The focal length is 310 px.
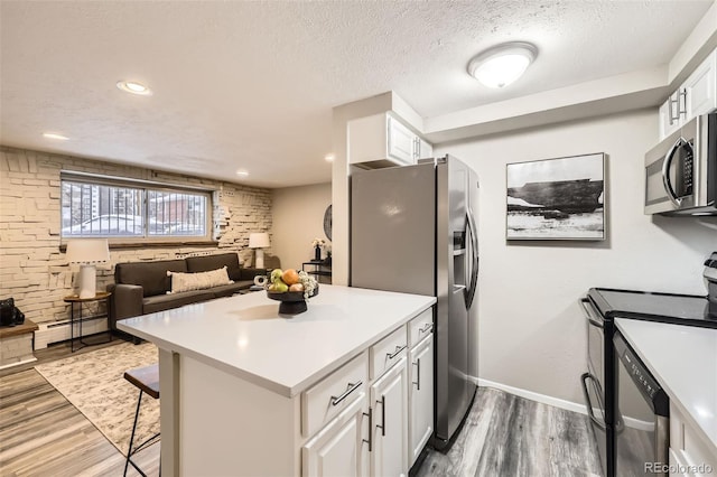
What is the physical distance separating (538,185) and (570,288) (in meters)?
0.81

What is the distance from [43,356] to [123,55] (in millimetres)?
3582

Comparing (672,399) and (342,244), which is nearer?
(672,399)

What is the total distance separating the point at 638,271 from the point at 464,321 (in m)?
1.21

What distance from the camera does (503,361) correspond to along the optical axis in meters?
2.54

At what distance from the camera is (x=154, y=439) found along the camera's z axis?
1.98 meters

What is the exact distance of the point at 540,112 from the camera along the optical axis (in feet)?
6.93

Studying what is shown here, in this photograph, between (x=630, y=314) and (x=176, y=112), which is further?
(x=176, y=112)

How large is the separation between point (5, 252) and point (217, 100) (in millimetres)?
3259

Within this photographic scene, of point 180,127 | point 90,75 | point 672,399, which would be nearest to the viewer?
point 672,399

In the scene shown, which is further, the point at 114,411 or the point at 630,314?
the point at 114,411

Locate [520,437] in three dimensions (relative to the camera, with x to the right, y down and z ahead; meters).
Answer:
(1.06, 1.30, 1.99)

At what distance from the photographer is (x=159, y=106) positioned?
7.58ft

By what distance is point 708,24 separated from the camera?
4.41ft

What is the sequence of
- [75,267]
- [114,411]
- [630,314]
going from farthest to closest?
1. [75,267]
2. [114,411]
3. [630,314]

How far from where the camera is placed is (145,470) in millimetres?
1719

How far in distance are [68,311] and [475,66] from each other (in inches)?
201

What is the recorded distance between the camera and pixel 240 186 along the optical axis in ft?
19.6

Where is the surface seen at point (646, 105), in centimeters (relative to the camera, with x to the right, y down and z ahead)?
(190, -87, 201)

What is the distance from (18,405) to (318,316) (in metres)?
2.76

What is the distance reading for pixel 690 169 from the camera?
142 cm

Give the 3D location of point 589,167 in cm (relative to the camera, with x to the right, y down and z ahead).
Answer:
(164, -50, 216)

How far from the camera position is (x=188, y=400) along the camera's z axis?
120 cm
